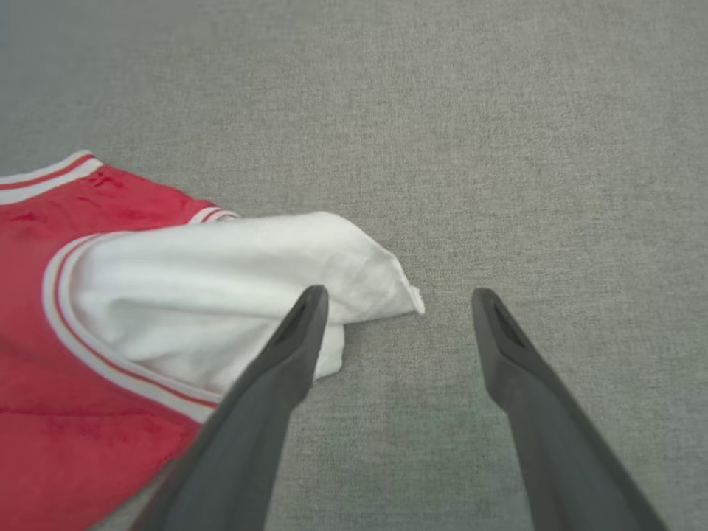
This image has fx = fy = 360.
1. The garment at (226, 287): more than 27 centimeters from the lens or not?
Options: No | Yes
No
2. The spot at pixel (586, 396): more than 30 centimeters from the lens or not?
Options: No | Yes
No
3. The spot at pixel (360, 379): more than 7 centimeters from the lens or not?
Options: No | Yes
Yes
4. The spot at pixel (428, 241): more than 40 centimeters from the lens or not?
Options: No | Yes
No
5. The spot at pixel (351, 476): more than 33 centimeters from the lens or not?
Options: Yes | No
No
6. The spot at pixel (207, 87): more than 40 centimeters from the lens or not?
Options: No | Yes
No
